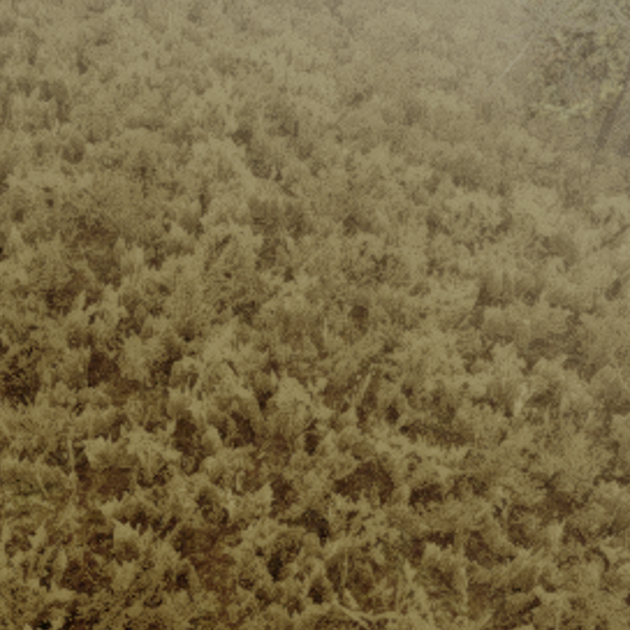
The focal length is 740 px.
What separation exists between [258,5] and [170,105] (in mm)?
2736

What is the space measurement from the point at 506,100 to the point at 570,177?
121 cm

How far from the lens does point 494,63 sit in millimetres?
9245

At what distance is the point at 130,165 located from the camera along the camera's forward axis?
684cm

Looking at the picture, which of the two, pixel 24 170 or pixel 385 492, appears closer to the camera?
pixel 385 492

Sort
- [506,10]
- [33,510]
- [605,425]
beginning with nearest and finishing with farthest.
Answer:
[33,510], [605,425], [506,10]

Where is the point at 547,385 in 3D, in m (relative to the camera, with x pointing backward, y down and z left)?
(-6.41, 0.57, -2.02)

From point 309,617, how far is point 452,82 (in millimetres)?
6934

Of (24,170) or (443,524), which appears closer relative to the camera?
(443,524)

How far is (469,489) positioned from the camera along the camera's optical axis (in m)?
5.63

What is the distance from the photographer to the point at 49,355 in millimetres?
5439

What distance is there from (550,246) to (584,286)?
850 mm

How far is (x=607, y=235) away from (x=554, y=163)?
1.16m

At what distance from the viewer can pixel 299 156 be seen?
26.1ft

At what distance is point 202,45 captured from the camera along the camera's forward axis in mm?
8683

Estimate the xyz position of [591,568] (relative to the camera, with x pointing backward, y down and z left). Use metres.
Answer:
(-4.80, 1.54, -1.74)

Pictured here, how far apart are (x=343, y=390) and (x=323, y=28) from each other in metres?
5.57

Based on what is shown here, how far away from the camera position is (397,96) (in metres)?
8.33

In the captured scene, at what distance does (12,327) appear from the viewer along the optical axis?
5.84 m

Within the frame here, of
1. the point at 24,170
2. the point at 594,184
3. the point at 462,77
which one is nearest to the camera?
the point at 24,170

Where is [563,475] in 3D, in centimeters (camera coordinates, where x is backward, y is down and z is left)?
(-565, 116, -187)

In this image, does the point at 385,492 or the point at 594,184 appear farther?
the point at 594,184

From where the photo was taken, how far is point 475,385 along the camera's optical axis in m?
5.83
